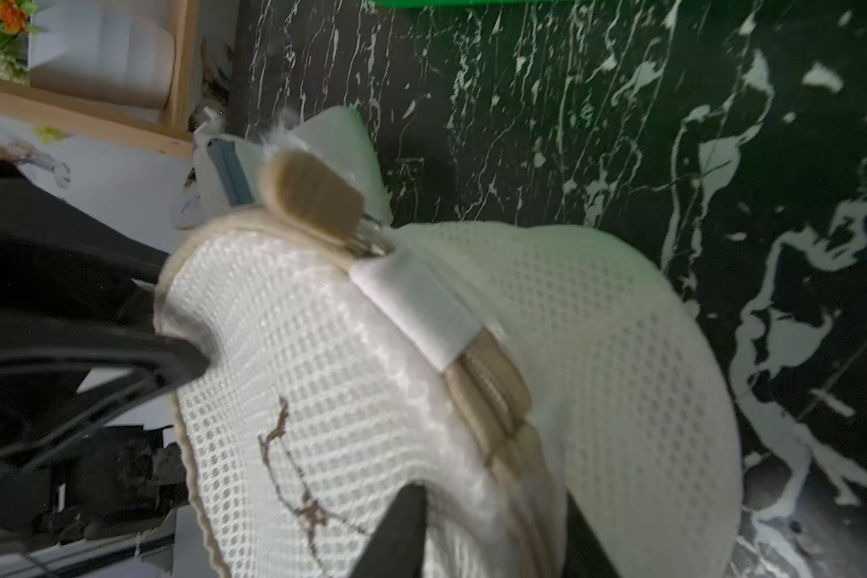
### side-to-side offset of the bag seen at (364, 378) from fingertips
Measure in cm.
Just about 2.9cm to the left.

